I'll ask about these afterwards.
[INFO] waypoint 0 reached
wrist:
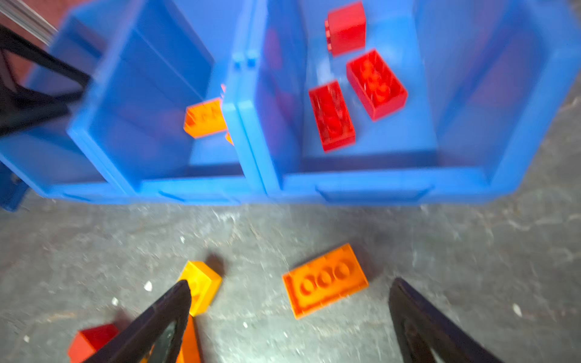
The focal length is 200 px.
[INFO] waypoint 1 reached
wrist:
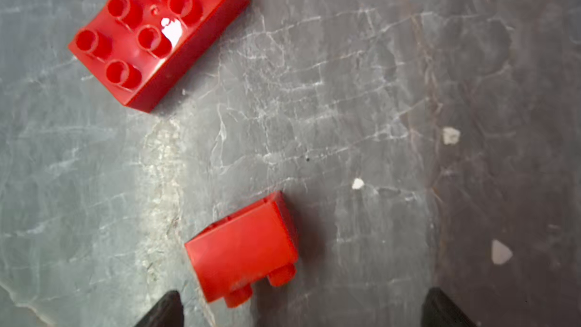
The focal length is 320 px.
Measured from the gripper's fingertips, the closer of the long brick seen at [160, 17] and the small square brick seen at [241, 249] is the small square brick.
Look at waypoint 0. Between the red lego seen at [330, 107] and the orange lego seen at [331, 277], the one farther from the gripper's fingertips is the red lego.
